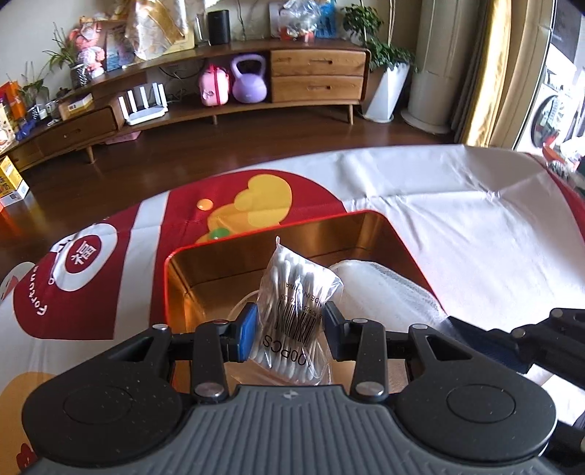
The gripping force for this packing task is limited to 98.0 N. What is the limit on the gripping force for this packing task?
The gripping force is limited to 98.0 N.
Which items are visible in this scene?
A box, a plastic packet, a tablecloth, a wooden cabinet, a plant and a black gripper.
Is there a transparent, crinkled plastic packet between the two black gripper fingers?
Yes, there is.
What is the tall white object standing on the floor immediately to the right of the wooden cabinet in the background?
It is a white planter holding a green plant.
Camera distance of the low cabinet at x=318, y=76? I need it in cm.
The camera is 121 centimetres from the low cabinet at x=318, y=76.
